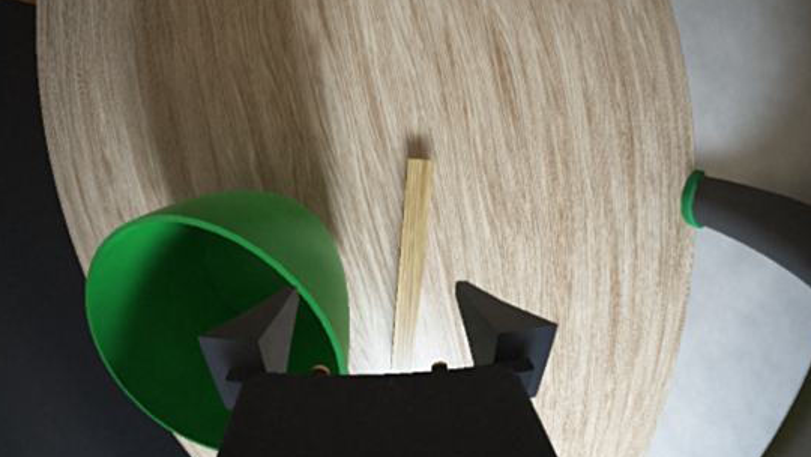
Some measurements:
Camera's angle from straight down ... 17 deg
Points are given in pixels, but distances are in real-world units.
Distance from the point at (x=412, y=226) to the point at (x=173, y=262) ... 10.2 inches
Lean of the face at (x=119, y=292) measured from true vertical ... 2 deg
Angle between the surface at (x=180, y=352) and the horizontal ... 85 deg
